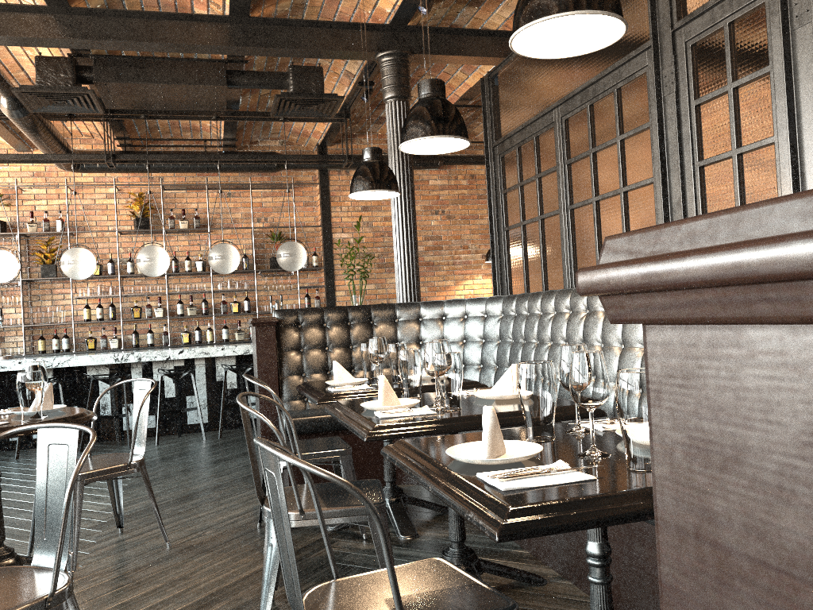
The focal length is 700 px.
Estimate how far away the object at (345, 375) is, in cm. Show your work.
Edges: (332, 361), (367, 381)
Actual size ≈ 21.6 cm
Size in pixels = √((367 - 332)² + (381 - 361)²) = 40 px
Distance = focal length · actual size / size in pixels = 700 · 21.6 / 40 = 378.0 cm
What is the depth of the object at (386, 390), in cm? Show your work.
Edges: (378, 376), (417, 404)
Actual size ≈ 18.5 cm
Size in pixels = √((417 - 378)² + (404 - 376)²) = 48 px
Distance = focal length · actual size / size in pixels = 700 · 18.5 / 48 = 269.8 cm
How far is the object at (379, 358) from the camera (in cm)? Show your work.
Edges: (376, 336), (376, 380)
Actual size ≈ 24.3 cm
Size in pixels = 380 - 336 = 44 px
Distance = focal length · actual size / size in pixels = 700 · 24.3 / 44 = 386.6 cm
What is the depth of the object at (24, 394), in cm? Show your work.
Edges: (16, 391), (63, 392)
Actual size ≈ 22.1 cm
Size in pixels = √((63 - 16)² + (392 - 391)²) = 47 px
Distance = focal length · actual size / size in pixels = 700 · 22.1 / 47 = 329.1 cm
